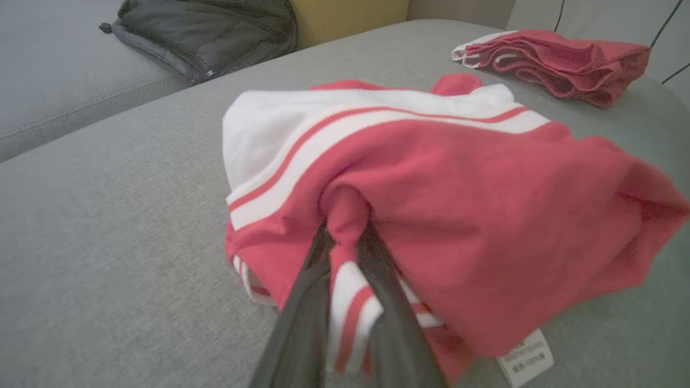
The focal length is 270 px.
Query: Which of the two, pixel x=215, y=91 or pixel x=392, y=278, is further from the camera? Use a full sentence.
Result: Between pixel x=215, y=91 and pixel x=392, y=278, the one lying at greater depth is pixel x=215, y=91.
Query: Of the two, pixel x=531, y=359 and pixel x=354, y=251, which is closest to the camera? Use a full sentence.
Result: Between pixel x=354, y=251 and pixel x=531, y=359, the nearer to the camera turns out to be pixel x=354, y=251.
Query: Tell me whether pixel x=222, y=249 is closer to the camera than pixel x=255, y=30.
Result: yes
